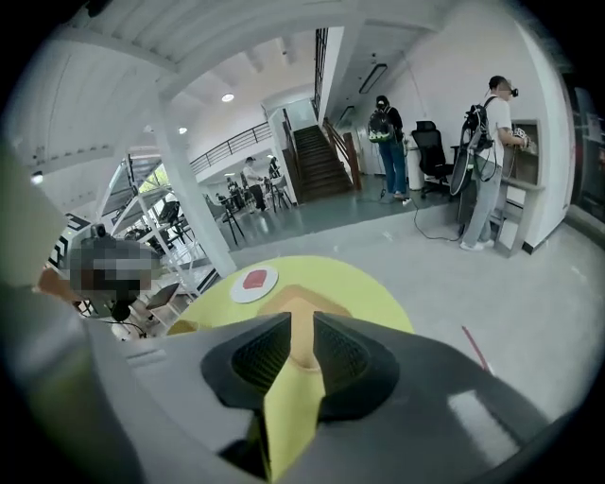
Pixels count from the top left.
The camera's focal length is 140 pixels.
(1) The spot at (370, 239) — depth? Use cm. Roughly is fine.
Solution: Around 164 centimeters
(2) Distance of the spot at (279, 186) from the lens? Use cm. Roughly is fine.
Solution: Around 309 centimeters
(3) is the camera less than 20 centimeters away from the plate at (253, 282)
Solution: No
(4) Now determine: the spot at (309, 197) or the container at (302, 295), which is farther from the camera?
Solution: The spot at (309, 197)
(5) closer one? the spot at (206, 223) / the spot at (376, 154)
Solution: The spot at (206, 223)
(6) Now find how far the spot at (279, 186) is from the plate at (253, 282). Use cm. Roughly is fine.
Solution: Around 306 centimeters
